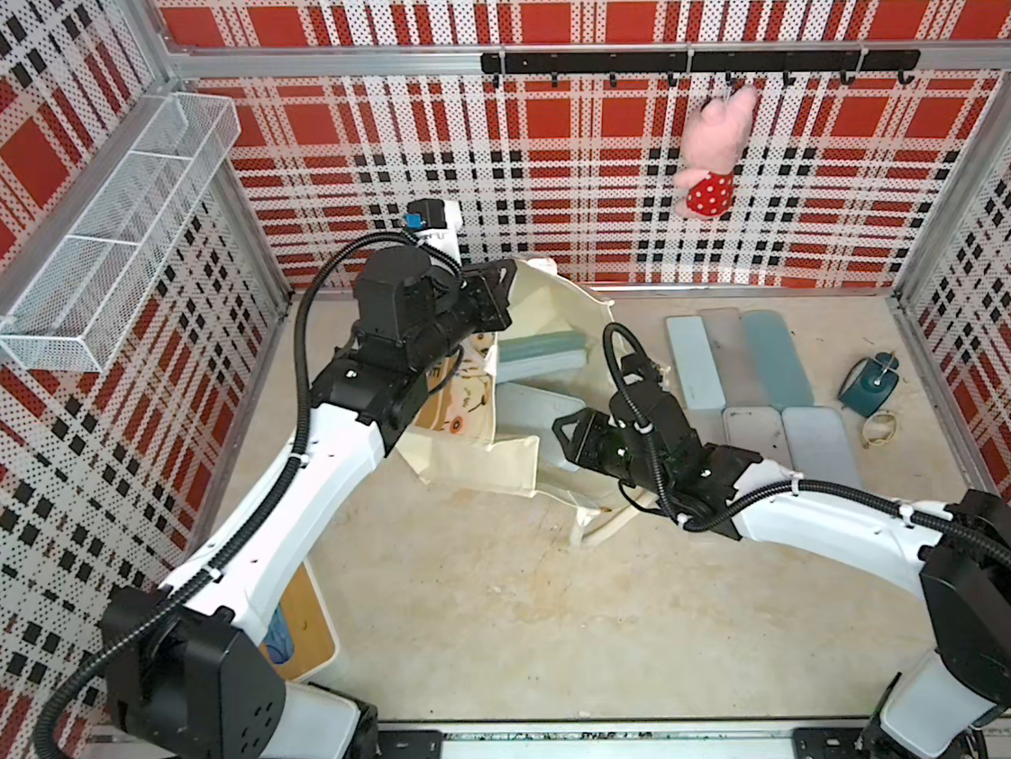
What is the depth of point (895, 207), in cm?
114.7
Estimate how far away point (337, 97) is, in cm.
97.7
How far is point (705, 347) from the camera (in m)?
1.125
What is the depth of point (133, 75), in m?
0.871
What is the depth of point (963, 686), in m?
0.488
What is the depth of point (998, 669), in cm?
45.1
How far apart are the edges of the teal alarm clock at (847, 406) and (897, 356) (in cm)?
10.5
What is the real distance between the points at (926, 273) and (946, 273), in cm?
3.8
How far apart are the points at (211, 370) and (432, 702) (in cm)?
62.5
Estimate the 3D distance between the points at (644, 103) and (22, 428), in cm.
87.8
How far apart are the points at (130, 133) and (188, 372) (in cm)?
34.7
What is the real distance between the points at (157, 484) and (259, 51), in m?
0.613
